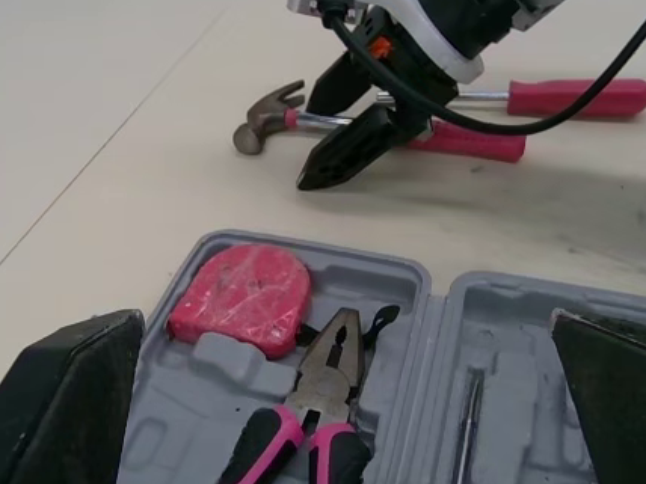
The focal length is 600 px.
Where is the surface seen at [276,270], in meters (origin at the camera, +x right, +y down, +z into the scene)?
(-0.022, 0.014, 0.285)

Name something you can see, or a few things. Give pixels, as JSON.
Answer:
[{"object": "red screwdriver", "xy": [568, 95]}]

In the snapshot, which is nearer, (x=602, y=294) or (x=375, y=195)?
(x=602, y=294)

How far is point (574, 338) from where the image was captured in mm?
96

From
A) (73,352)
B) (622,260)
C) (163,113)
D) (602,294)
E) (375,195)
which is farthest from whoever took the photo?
(163,113)

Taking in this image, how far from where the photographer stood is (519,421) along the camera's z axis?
224mm

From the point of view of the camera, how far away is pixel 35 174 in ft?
1.304

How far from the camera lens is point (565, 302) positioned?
26.3 centimetres

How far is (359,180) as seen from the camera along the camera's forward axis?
36.2 centimetres

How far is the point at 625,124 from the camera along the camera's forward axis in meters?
0.388

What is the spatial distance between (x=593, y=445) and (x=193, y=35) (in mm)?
518

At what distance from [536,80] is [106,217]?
30.4 centimetres

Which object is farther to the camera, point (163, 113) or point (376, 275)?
point (163, 113)

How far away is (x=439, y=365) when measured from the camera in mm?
240

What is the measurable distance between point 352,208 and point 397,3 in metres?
0.110

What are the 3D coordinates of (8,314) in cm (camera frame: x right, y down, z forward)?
(-16.5, 3.8, 30.3)

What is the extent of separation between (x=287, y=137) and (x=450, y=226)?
13.4 centimetres

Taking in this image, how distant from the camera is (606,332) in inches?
3.41
